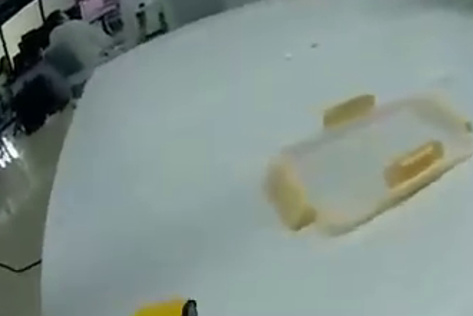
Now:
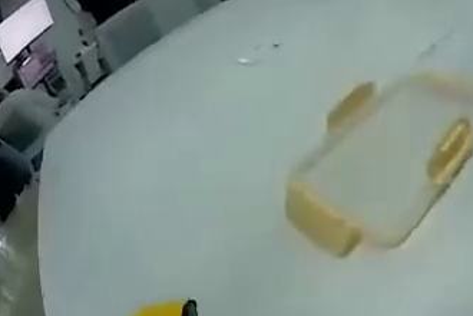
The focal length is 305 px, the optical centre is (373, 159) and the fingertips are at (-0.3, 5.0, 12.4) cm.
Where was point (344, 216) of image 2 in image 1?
[309, 200]
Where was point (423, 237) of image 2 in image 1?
[366, 233]
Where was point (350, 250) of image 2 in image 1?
[302, 226]
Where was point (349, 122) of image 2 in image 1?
[346, 125]
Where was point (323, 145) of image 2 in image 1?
[317, 139]
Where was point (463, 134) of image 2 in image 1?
[431, 156]
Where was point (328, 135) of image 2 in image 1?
[324, 132]
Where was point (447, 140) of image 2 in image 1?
[411, 157]
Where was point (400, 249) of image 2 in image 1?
[345, 236]
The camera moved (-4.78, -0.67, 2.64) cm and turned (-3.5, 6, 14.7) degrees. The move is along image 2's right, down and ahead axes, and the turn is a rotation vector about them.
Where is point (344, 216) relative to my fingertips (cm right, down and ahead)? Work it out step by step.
Match in image 1: (309, 200)
Lens distortion: small
Corrected for the turn = (309, 200) rotated by (3.5, -6, -14.7) degrees = (286, 201)
Parallax in x = 286 - 344 = -58 px
Pixels from centre = 286 - 373 = -87 px
Depth = (focal length × move right - pixels from centre × move ahead) / parallax = (305 × (-4.78) - (-87) × 2.64) / (-58) = (-1457.9 - (-229.68)) / (-58) = -1228.22 / (-58) = 21.2 cm
Right of the camera = (x - centre x) × depth / focal length = (344 - 373) × 21.2 / 305 = -2.0 cm
Down from the camera = (y - centre y) × depth / focal length = (216 - 159) × 21.2 / 305 = 4.0 cm
Offset = (right, down, depth) - fingertips = (-2.0, 4.0, 21.2) - (-0.3, 5.0, 12.4) = (-1.7, -1.0, 8.8) cm
Would the fingertips close on that exact spot? no
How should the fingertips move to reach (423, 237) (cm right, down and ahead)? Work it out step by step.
Match in image 1: (366, 233)
Lens distortion: small
Corrected for the turn = (366, 233) rotated by (3.5, -6, -14.7) degrees = (351, 217)
Parallax in x = 351 - 423 = -72 px
Pixels from centre = 351 - 373 = -22 px
Depth = (focal length × move right - pixels from centre × move ahead) / parallax = (305 × (-4.78) - (-22) × 2.64) / (-72) = (-1457.9 - (-58.08)) / (-72) = -1399.82 / (-72) = 19.4 cm
Right of the camera ≈ 3.3 cm
Down from the camera ≈ 5.1 cm
Offset = (right, down, depth) - fingertips = (3.3, 5.1, 19.4) - (-0.3, 5.0, 12.4) = (3.6, 0.1, 7.0) cm
Would the fingertips close on that exact spot? no
